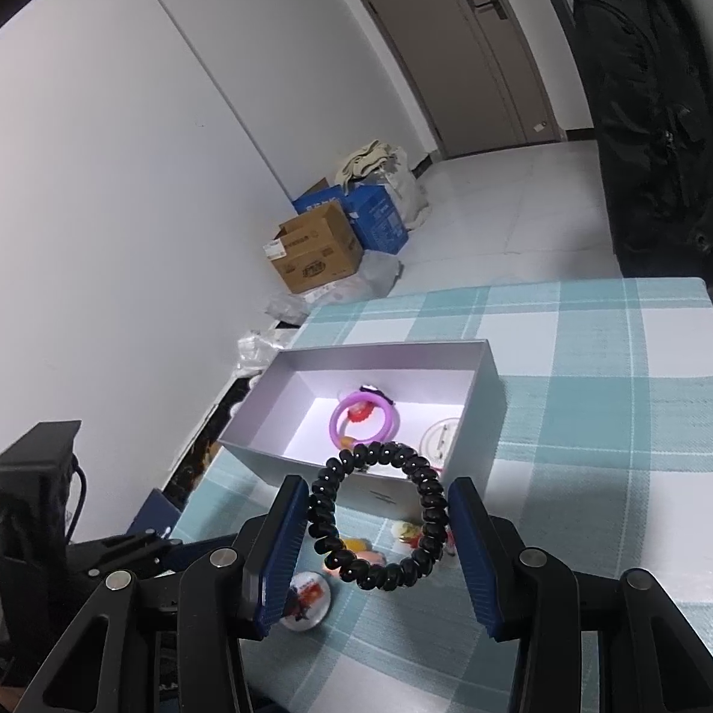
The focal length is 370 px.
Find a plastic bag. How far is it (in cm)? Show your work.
Position in the image: (378, 272)
Opposite edges: (280, 320), (399, 261)
Apparent size = √((399 − 280)² + (320 − 261)²) = 133 px
Physical size ≈ 46.8 cm
Depth = focal length × physical size / apparent size = 370 × 46.8 / 133 = 130.2 cm
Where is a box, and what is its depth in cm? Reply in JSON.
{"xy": [315, 250], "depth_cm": 113.4}
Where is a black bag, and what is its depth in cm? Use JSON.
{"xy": [676, 234], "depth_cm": 28.5}
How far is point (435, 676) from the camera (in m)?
0.147
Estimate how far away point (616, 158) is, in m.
0.293
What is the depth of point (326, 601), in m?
0.197
